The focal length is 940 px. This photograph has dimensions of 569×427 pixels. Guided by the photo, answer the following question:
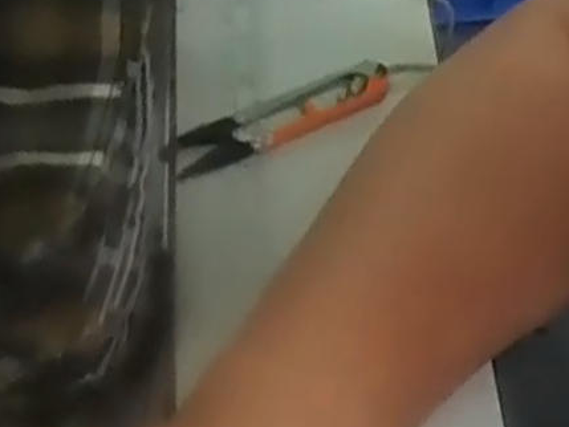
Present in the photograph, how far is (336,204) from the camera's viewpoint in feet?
1.032

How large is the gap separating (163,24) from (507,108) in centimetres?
16.5

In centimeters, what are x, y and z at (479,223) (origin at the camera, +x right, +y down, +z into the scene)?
(6.3, 0.3, 30.3)

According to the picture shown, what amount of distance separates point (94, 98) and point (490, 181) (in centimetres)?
13.0

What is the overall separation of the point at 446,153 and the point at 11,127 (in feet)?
0.460

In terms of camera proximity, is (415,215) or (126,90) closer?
(126,90)

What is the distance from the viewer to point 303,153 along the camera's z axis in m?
0.398

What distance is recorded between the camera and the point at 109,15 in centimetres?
28.1

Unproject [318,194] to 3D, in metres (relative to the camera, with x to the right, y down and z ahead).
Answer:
(0.015, -0.008, 0.402)

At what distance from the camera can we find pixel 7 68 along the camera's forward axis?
0.276 m

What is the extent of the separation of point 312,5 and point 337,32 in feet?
0.056

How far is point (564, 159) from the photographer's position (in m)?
0.314

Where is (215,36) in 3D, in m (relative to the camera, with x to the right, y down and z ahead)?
(-0.031, -0.080, 0.432)

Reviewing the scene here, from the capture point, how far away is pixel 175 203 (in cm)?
39.0

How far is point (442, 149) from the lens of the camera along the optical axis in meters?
0.317

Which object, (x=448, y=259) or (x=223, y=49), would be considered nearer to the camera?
(x=448, y=259)

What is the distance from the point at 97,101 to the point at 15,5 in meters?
0.040

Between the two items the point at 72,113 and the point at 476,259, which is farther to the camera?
the point at 476,259

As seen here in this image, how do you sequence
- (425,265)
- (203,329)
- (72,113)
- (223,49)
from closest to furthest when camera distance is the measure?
(72,113) < (425,265) < (203,329) < (223,49)

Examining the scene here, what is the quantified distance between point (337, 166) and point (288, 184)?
0.075 ft

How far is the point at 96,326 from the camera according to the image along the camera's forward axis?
0.255 m

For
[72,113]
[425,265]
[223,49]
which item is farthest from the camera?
[223,49]

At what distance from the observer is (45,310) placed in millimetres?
247
